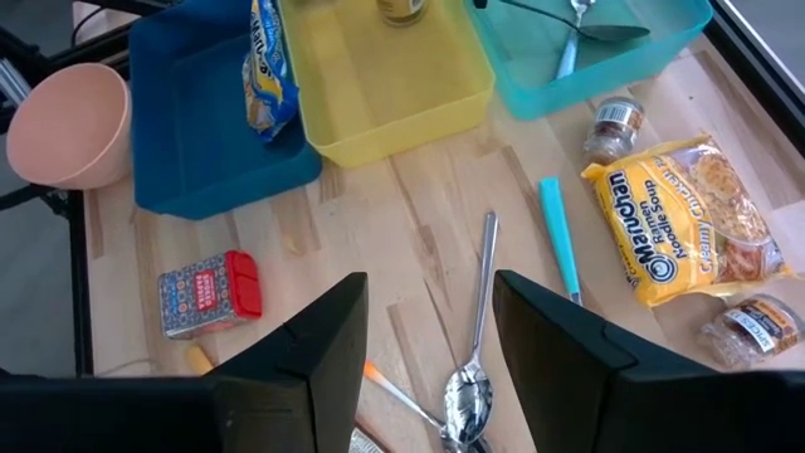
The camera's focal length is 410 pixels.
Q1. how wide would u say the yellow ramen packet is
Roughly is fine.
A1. roughly 11 cm

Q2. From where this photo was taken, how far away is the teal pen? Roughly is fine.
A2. Roughly 37 cm.

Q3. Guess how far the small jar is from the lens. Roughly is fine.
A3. Around 37 cm.

